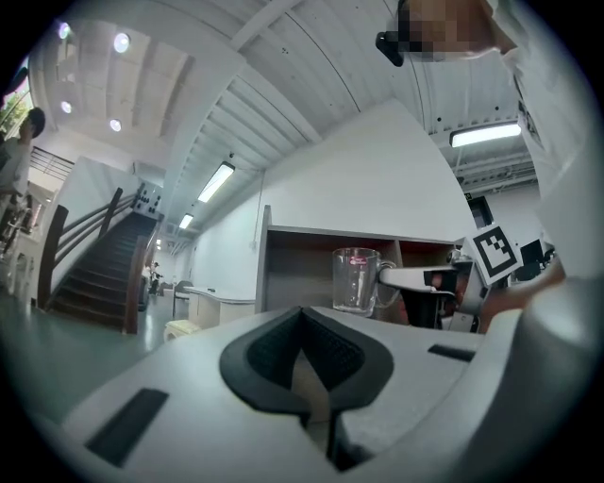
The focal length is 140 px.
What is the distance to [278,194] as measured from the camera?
5.542 ft

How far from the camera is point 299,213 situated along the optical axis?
1.372m

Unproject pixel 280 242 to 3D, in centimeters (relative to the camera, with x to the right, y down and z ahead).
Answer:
(-5.1, 0.9, 35.0)

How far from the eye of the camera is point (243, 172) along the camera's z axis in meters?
2.183

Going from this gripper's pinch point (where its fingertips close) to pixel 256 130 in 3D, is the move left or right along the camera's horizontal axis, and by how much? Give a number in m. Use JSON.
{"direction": "left", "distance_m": 0.585}

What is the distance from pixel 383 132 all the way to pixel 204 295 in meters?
2.317

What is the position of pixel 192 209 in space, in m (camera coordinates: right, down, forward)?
(-2.898, -0.783, 3.229)

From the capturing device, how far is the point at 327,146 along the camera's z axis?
4.569 feet

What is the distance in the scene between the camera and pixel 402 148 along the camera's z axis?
85.1 centimetres

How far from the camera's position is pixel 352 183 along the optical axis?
107.5 cm

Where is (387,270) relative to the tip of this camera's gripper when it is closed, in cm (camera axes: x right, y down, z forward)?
(12.3, -0.6, 8.5)

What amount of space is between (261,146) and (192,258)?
388.5 centimetres

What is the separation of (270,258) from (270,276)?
0.049 metres

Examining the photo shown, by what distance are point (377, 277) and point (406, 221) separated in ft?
2.537

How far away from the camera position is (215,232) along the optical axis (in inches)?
111.86

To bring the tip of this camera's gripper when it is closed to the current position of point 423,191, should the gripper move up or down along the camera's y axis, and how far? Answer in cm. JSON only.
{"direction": "up", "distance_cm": 35.9}

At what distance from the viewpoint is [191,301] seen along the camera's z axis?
4.194 ft

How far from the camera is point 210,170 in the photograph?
2.068m

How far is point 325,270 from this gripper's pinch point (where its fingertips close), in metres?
0.298

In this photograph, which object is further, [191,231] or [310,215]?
[191,231]

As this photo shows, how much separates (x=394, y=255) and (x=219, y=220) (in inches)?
130.66

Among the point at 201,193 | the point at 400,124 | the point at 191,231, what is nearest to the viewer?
the point at 400,124

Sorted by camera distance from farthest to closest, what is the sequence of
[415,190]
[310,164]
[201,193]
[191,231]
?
[191,231]
[201,193]
[310,164]
[415,190]

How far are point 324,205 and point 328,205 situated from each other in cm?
4.8

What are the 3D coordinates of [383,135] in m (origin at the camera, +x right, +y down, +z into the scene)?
(0.719, -0.912, 0.980)

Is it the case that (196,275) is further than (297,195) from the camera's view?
Yes

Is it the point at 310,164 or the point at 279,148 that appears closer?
the point at 310,164
